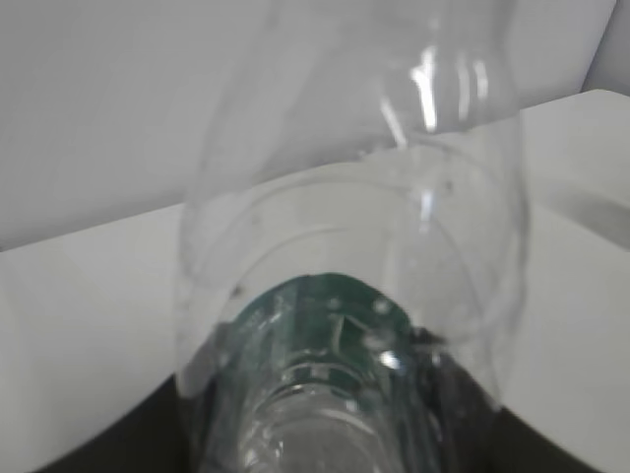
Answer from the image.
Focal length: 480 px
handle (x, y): Handle not found.
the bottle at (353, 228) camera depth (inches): 11.7
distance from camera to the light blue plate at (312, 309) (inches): Not in this picture.
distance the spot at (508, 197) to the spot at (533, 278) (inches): 4.1
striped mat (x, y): Can't see any striped mat.
